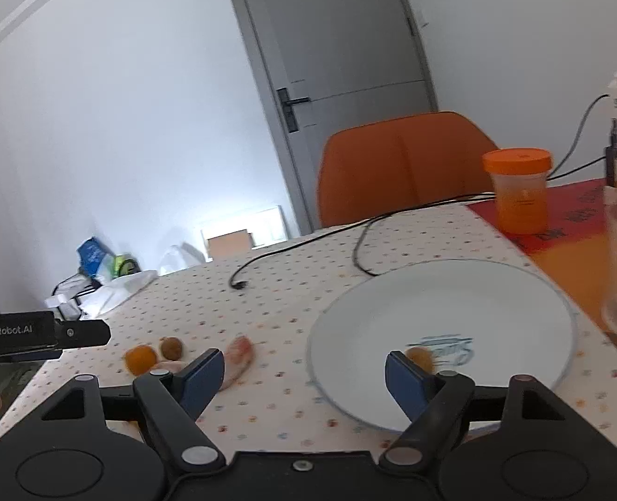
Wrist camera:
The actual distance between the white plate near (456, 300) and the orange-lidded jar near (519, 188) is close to 213 millimetres.
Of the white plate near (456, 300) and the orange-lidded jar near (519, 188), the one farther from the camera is the orange-lidded jar.
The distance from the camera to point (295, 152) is 1755 millimetres.
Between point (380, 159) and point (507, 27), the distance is 696 millimetres.
